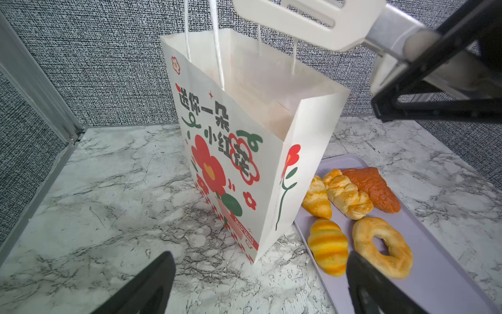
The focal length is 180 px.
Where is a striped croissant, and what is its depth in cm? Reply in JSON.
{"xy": [328, 242], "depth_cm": 29.5}
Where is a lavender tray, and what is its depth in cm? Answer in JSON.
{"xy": [440, 286], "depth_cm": 31.2}
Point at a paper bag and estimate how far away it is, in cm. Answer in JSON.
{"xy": [257, 129], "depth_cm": 13.9}
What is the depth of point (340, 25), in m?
0.106
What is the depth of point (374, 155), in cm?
53.0
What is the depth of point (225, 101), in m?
0.155
